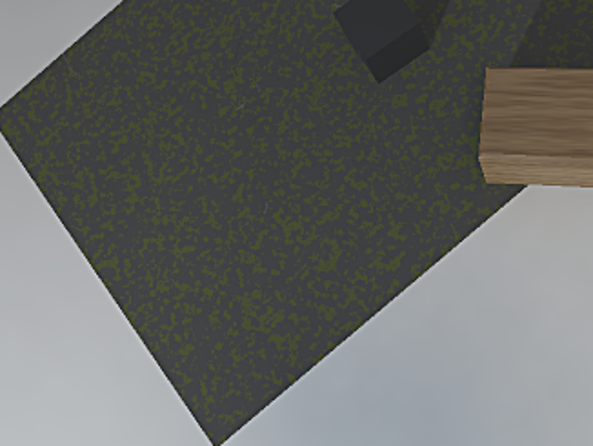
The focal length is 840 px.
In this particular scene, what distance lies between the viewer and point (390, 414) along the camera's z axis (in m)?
0.343

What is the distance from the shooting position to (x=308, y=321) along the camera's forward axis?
1.185ft

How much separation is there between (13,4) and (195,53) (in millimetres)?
109

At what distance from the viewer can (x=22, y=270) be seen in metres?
0.409

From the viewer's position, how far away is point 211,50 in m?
0.404

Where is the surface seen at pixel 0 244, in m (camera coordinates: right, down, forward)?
(-0.141, 0.010, 0.416)

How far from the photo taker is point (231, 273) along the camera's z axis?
37.6 cm

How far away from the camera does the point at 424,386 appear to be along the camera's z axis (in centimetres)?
34.1

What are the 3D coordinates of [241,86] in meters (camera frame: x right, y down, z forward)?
(-0.026, -0.064, 0.395)

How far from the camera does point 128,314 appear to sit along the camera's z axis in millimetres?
387

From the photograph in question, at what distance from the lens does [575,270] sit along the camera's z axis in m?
0.333
